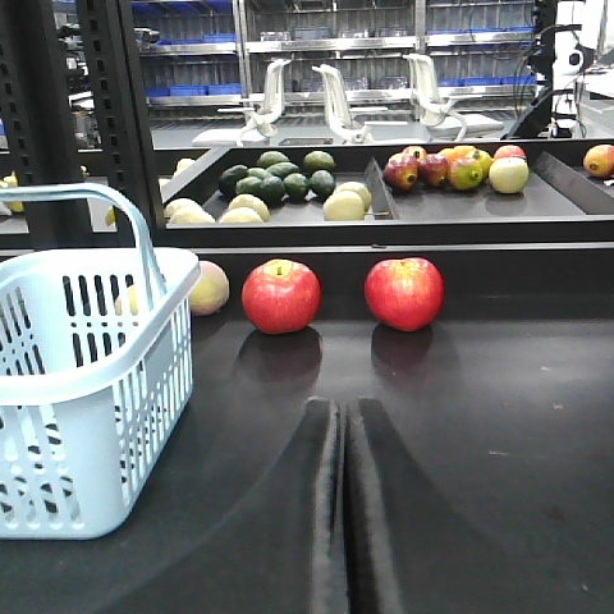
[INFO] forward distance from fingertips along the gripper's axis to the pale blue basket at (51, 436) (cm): 27.2
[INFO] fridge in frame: No.
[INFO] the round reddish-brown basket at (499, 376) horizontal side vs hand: Not found.
